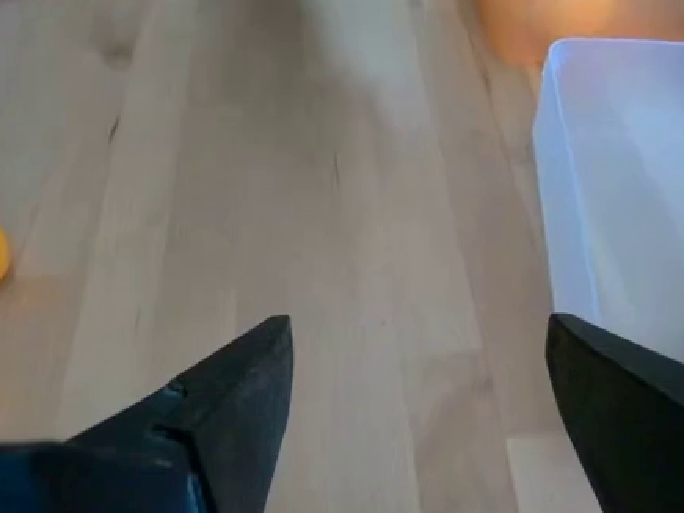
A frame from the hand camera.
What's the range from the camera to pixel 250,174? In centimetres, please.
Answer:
36.0 cm
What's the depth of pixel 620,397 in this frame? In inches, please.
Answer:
3.0 in
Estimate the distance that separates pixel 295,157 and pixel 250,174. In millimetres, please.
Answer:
35 mm
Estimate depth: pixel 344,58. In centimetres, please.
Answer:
42.3 cm
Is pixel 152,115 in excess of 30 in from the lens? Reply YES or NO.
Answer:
NO
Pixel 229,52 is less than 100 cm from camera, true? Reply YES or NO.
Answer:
YES
